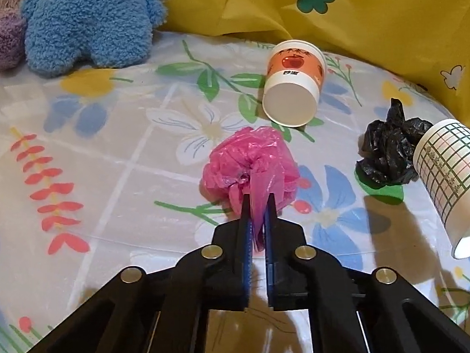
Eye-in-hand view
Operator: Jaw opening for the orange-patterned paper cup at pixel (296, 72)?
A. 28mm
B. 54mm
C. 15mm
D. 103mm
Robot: B.
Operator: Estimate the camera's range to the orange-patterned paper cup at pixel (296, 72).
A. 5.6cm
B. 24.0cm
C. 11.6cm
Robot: B.
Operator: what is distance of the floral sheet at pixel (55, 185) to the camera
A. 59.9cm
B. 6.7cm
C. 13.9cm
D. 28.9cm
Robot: C.
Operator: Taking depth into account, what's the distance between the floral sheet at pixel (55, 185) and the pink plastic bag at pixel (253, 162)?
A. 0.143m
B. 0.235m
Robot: A.
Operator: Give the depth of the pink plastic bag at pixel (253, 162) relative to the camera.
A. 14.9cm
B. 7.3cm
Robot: A.
